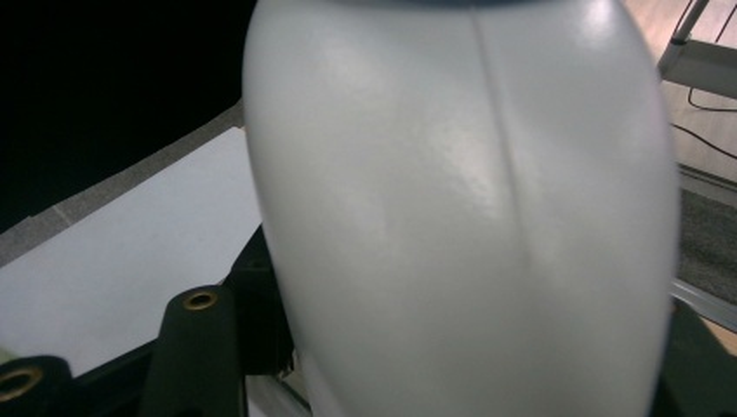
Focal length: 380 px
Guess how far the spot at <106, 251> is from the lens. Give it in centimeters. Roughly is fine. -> The range from the camera to the spot at <106, 251> is 39 centimeters.
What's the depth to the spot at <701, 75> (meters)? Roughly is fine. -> The depth of the spot at <701, 75> is 1.23 meters.
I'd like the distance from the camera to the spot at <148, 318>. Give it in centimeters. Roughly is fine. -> The estimated depth of the spot at <148, 318> from the camera is 34 centimeters.
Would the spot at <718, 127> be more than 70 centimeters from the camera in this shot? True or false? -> True
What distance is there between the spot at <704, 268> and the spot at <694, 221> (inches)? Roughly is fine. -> The distance separating the spot at <704, 268> and the spot at <694, 221> is roughly 7 inches.
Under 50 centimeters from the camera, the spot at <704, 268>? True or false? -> False
